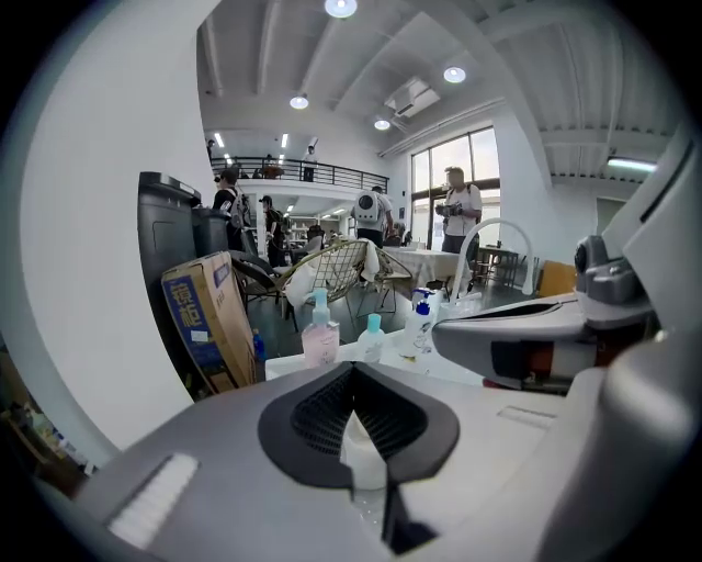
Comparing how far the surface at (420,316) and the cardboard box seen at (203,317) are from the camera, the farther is the cardboard box seen at (203,317).
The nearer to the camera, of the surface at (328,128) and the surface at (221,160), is the surface at (221,160).
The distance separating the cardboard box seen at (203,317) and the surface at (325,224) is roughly 6.8 m.
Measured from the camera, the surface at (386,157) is 6.2 m away.
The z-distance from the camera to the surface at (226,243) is 1.4 m.
